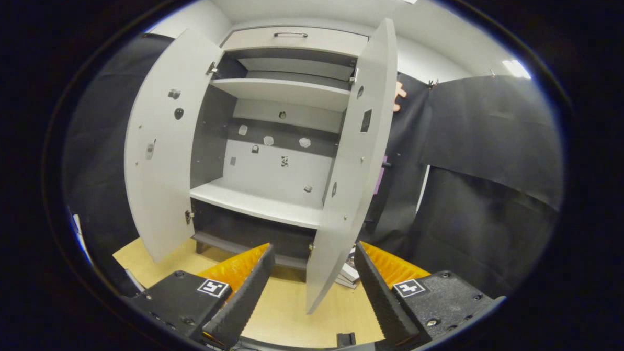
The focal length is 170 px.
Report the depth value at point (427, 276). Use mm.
63 millimetres

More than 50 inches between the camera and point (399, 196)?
no

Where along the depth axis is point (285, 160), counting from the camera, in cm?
72.9 centimetres

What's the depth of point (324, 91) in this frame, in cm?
45.6 centimetres

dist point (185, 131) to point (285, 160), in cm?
44.6 centimetres

